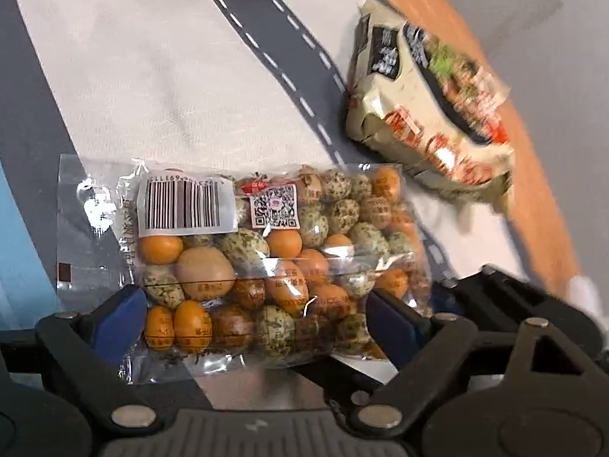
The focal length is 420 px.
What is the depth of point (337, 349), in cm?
16.0
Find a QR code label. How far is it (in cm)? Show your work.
Pixel: (275, 205)
Edge pixels: (249, 208), (298, 204)
Size in the image = sqrt((298 - 249)**2 + (208 - 204)**2) = 49 px
True size ~ 2.1 cm
Depth = focal length * true size / size in the image = 420 * 2.1 / 49 = 18.0 cm
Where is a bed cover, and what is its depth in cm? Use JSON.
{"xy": [136, 75], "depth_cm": 19.7}
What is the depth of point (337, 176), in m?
0.191
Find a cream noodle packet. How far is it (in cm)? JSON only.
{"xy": [429, 97], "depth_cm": 25.8}
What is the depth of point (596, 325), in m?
0.151
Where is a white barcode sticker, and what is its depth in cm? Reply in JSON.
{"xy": [184, 204], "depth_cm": 16.0}
